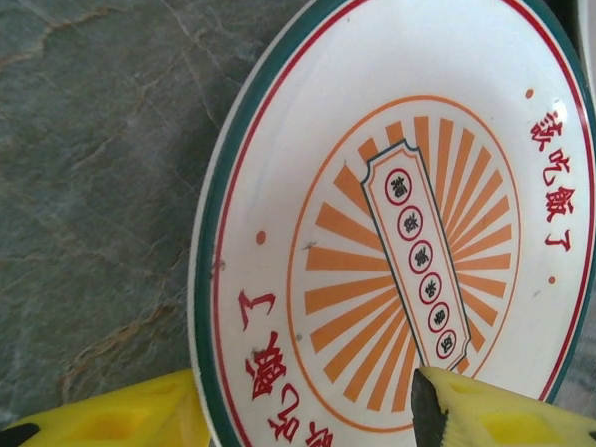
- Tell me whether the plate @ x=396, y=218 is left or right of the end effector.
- The answer is right.
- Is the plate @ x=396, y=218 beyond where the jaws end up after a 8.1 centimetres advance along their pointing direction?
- nope
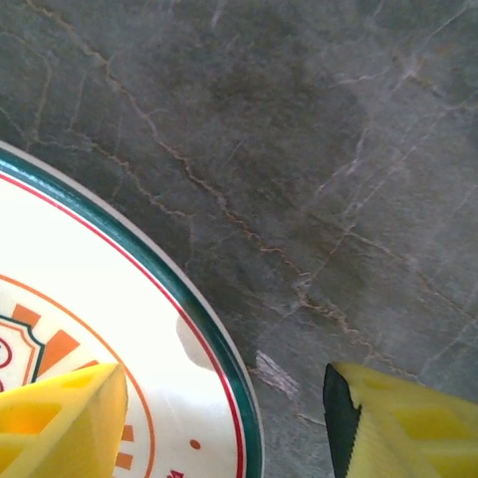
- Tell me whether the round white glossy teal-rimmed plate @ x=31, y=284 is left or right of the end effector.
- The answer is left.
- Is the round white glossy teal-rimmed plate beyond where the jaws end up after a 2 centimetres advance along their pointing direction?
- nope
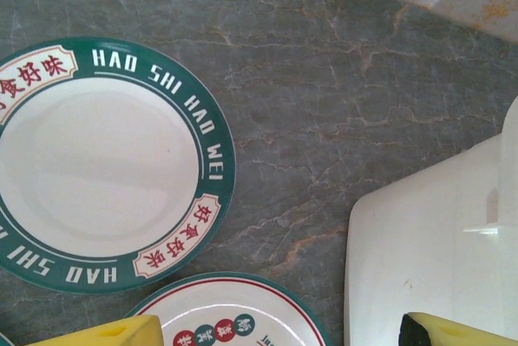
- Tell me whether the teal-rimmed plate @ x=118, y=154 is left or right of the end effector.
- The answer is left.
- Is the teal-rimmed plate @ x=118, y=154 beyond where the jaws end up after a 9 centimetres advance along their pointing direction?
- yep
